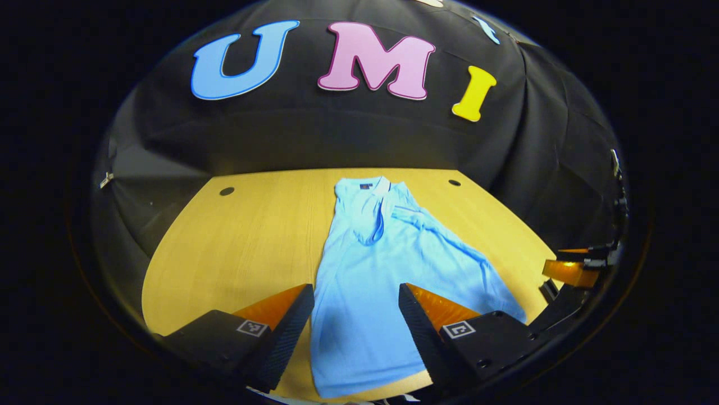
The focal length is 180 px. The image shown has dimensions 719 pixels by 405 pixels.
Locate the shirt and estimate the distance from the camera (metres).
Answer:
(387,269), 0.295 metres

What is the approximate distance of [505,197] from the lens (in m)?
0.744

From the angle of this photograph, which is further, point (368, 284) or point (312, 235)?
point (312, 235)

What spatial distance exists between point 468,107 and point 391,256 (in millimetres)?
689

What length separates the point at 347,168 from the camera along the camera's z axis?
2.106 ft

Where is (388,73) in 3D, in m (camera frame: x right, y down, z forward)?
(0.076, -0.444, 0.391)

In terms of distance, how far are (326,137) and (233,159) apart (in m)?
0.330

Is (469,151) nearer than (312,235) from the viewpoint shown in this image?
No

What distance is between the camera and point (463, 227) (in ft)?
1.352

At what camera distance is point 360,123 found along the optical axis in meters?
0.512

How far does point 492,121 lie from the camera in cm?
58.0

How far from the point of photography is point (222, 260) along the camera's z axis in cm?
25.2

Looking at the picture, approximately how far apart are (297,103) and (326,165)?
0.266m

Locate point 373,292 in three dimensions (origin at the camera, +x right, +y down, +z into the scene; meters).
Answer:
(0.015, 0.152, 0.254)

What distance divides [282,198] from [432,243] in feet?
1.274

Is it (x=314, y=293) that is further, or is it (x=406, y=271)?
(x=406, y=271)

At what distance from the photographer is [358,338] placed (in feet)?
0.600

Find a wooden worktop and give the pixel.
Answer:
(247, 237)

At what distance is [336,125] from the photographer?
49.8 centimetres
